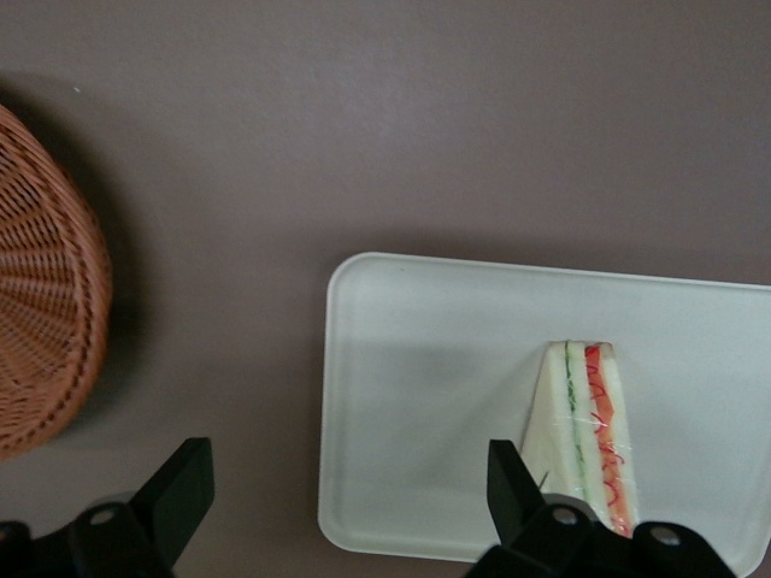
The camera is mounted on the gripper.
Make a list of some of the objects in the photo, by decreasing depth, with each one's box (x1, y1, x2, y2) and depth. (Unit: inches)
1. white tray: [318, 253, 771, 576]; 14.4 in
2. brown wicker basket: [0, 106, 111, 460]; 13.5 in
3. wrapped sandwich: [522, 341, 637, 536]; 12.4 in

